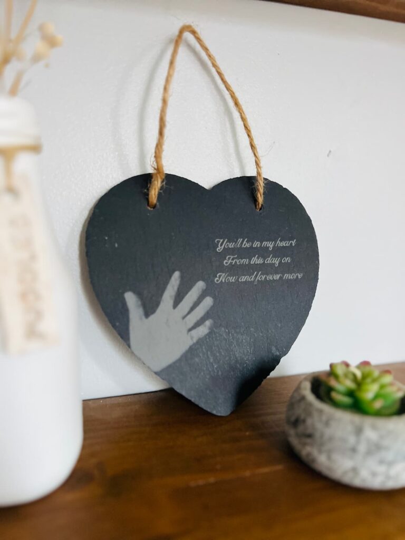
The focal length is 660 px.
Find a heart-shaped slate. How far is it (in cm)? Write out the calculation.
Location: (204, 280)
Opposite edges: (102, 196), (287, 350)
Size in the image = √((287 - 102)² + (350 - 196)²) = 241 px
True size ≈ 15.4 cm
Depth = focal length × true size / size in the image = 660 × 15.4 / 241 = 42.2 cm
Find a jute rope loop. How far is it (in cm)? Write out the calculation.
Location: (164, 110)
Opposite edges: (186, 24), (256, 209)
Size in the image = √((256 - 186)² + (209 - 24)²) = 198 px
True size ≈ 12.3 cm
Depth = focal length × true size / size in the image = 660 × 12.3 / 198 = 41.0 cm
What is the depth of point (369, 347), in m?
0.520
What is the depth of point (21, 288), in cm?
32.1
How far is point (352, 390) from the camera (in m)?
0.372
